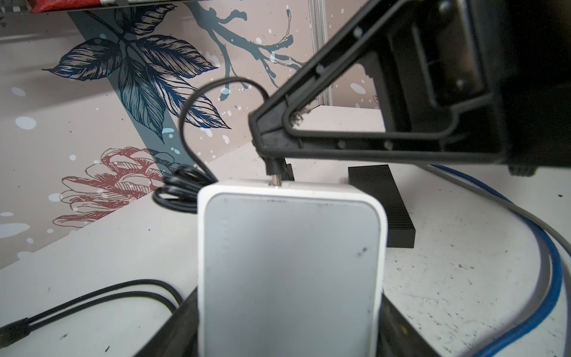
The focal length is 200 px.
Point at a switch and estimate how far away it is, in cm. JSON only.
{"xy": [290, 263], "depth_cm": 7.2}
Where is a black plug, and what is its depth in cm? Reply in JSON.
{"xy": [273, 168], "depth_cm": 8.0}
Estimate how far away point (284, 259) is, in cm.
7.2
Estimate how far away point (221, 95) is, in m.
0.60
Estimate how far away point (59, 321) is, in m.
0.25
